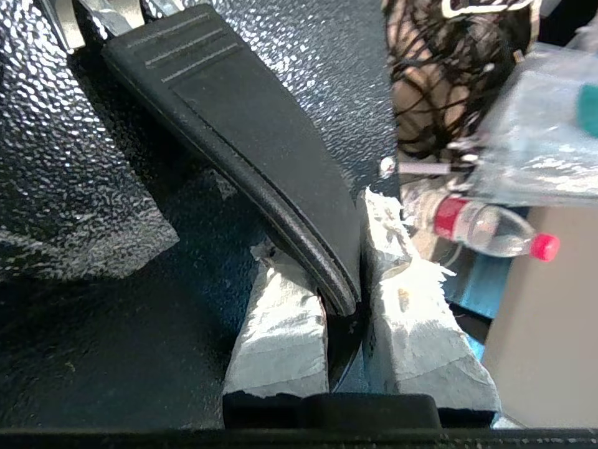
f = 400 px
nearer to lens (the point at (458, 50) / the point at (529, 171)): the point at (529, 171)
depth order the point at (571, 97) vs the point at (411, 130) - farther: the point at (411, 130)
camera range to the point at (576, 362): 551 millimetres
